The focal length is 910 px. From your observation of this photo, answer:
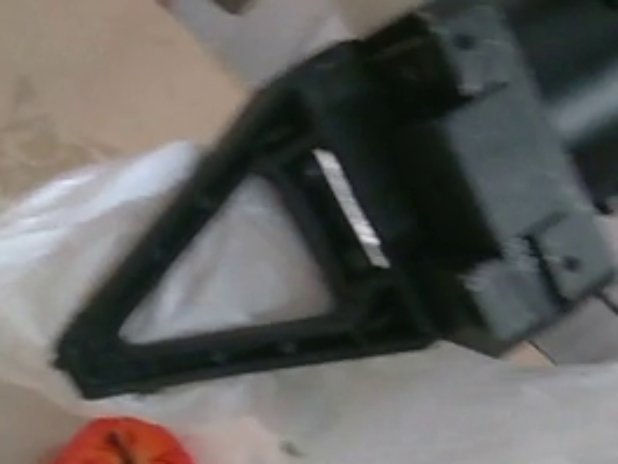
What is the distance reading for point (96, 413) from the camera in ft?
1.33

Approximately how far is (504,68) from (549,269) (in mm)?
38

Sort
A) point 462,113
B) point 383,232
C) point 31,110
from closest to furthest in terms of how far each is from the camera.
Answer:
point 462,113 < point 383,232 < point 31,110

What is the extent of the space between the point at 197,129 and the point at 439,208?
41.7 centimetres

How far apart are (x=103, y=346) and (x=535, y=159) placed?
0.319 ft

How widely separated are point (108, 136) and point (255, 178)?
0.35m

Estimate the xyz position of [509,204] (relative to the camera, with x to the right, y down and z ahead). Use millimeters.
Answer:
(37, -5, 168)

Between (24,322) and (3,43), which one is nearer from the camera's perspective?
(24,322)

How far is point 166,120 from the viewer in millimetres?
570

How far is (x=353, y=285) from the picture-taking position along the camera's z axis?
0.652ft

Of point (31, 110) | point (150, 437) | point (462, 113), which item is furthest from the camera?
point (31, 110)

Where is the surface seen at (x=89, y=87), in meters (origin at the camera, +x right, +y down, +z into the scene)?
(-0.131, -0.086, 0.549)

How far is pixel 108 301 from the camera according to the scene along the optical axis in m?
0.19

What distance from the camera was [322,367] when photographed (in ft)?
0.69

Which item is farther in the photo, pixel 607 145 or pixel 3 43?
pixel 3 43

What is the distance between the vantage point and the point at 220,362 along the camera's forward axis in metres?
0.20

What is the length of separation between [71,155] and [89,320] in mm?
330

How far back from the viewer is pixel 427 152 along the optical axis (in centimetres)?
17.4

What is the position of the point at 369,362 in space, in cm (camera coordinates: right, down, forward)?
(1.4, 3.0, 20.9)

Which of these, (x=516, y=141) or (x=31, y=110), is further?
(x=31, y=110)

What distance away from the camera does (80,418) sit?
401 millimetres

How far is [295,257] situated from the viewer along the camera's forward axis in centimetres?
20.3

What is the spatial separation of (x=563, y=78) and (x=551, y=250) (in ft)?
0.14
